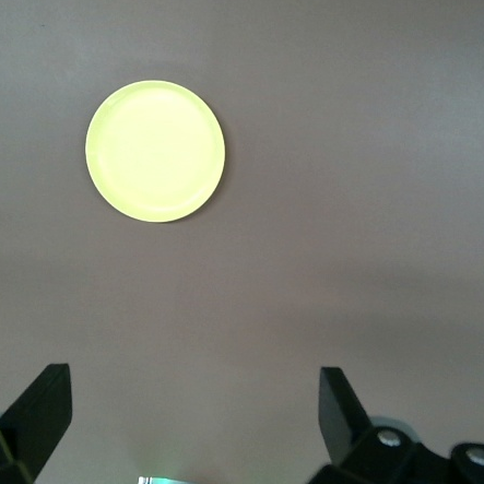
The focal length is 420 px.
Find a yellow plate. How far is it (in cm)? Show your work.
Pixel: (155, 145)
Edges: (155, 81), (155, 221)
Size in the image = 221 − 81 = 140 px
Physical size ≈ 18.5 cm
Depth = focal length × physical size / size in the image = 420 × 18.5 / 140 = 55.5 cm
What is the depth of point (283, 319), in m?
0.603
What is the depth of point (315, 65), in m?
0.546
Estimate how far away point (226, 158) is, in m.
0.572
